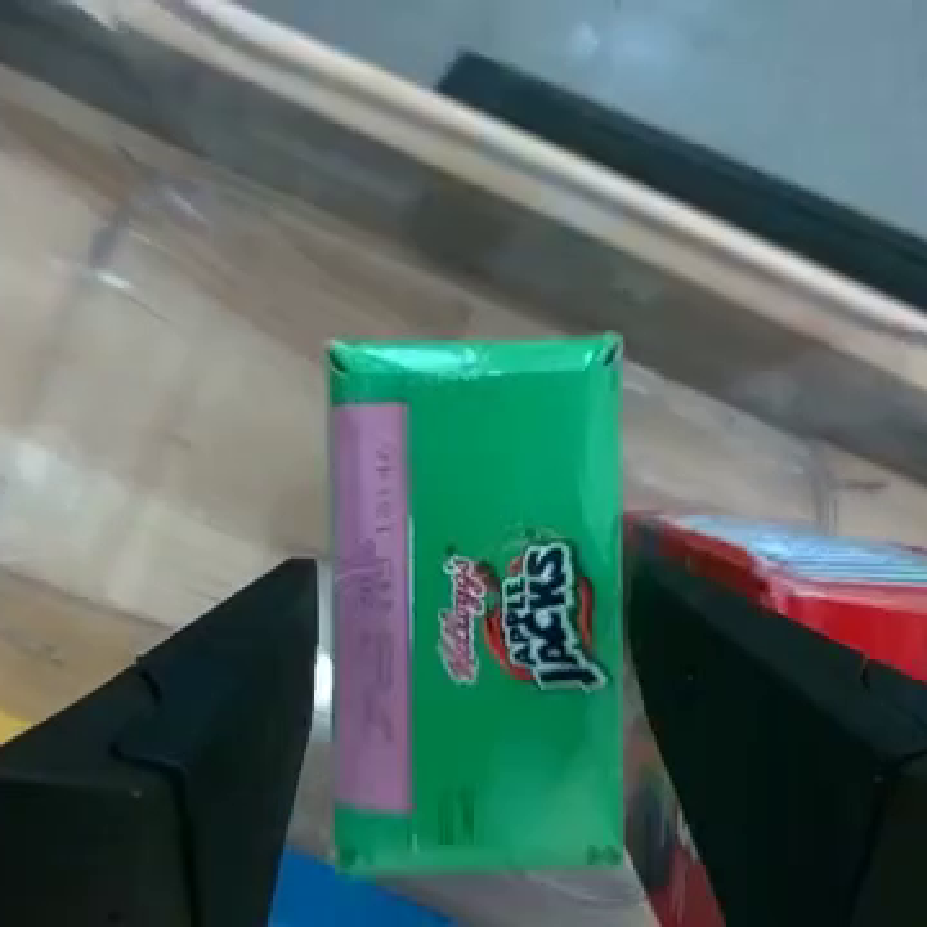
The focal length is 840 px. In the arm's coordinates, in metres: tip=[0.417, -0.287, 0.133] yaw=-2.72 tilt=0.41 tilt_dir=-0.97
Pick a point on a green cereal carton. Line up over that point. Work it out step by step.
Green cereal carton: at (477, 480)
Spot straight below the gripper: (491, 607)
Offset right in the picture ≈ -0.001 m
Offset up in the picture ≈ 0.017 m
Picture right, in the arm's axes = (cos(yaw), sin(yaw)) = (cos(-2.72), sin(-2.72)) = (-0.912, -0.409)
Picture up, in the arm's axes = (-sin(yaw), cos(yaw)) = (0.409, -0.912)
Move = offset right × picture right + offset up × picture up = -0.001 × (-0.912, -0.409) + 0.017 × (0.409, -0.912) = (0.008, -0.015) m
New position = tip + move = (0.417, -0.287) + (0.008, -0.015) = (0.425, -0.302) m
Length of the move = √(0.008² + (-0.015)²) = 0.017 m
Lined up already (within 0.02 m)? 0.017 < 0.02, so yes
